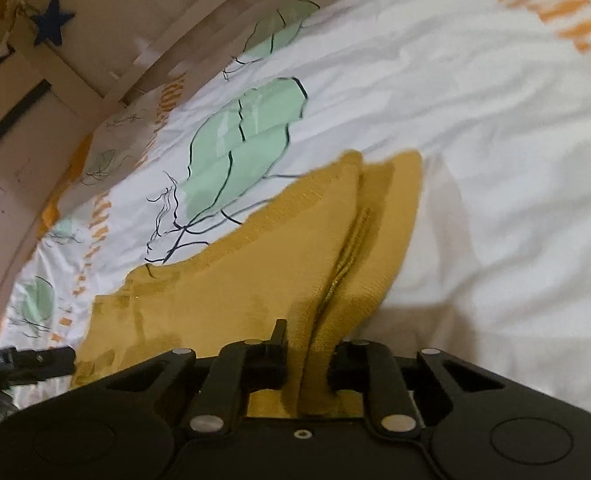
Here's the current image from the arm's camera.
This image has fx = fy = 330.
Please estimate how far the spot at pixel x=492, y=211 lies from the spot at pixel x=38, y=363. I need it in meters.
That's roughly 0.340 m.
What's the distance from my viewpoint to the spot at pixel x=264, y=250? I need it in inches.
It's about 7.9 in away.
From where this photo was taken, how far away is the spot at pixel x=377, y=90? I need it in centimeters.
The camera is 26.0 cm from the spot at pixel x=377, y=90.
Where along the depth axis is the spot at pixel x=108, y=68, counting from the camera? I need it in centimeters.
106.7 cm.
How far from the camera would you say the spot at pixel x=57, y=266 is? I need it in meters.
Around 0.652 m.
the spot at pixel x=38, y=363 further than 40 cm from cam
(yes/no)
No
